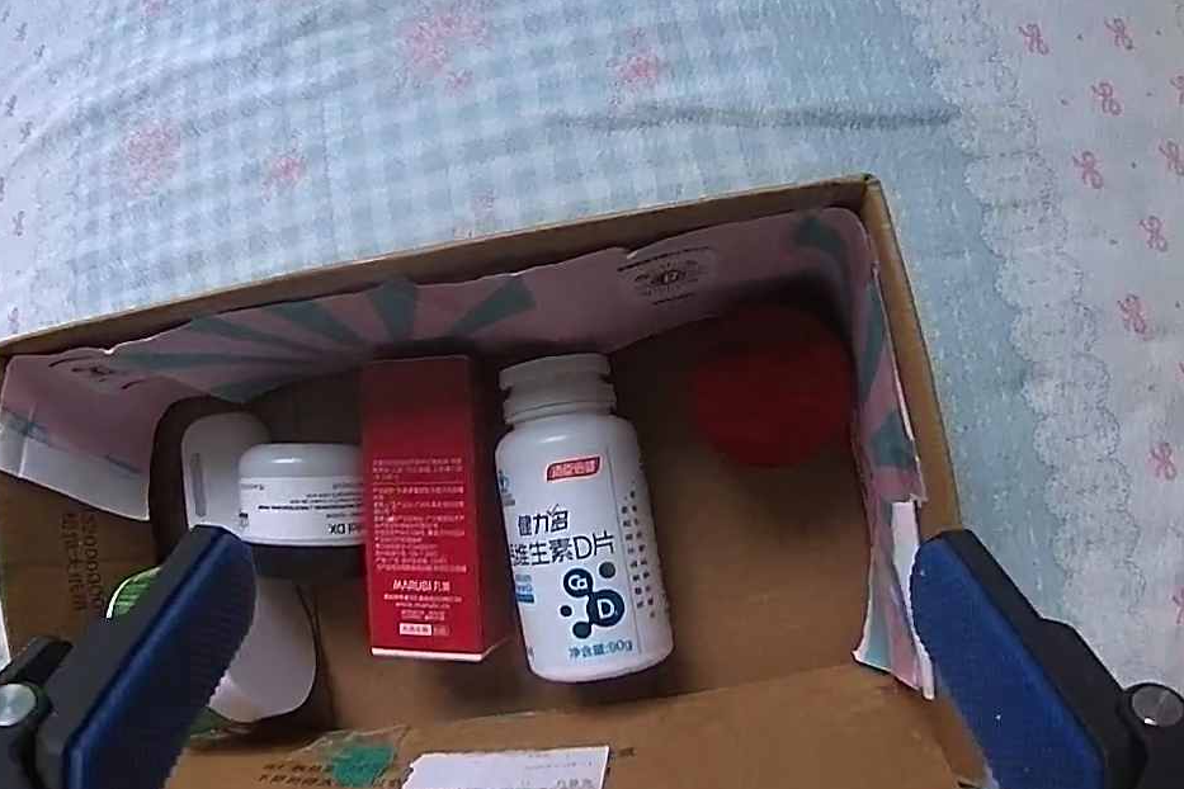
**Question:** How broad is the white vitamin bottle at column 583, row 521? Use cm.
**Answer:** I'd say 4.7 centimeters.

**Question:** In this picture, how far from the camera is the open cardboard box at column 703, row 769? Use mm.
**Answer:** About 194 millimeters.

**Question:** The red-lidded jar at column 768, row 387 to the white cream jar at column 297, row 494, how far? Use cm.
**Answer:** Around 16.0 centimeters, point to point.

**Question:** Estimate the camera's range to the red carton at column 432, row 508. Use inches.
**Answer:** It's roughly 9.8 inches from the lens.

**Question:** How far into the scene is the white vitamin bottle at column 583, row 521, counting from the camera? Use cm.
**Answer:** Somewhere near 23.3 centimeters.

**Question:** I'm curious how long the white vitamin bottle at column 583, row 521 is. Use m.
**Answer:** Approximately 0.106 meters.

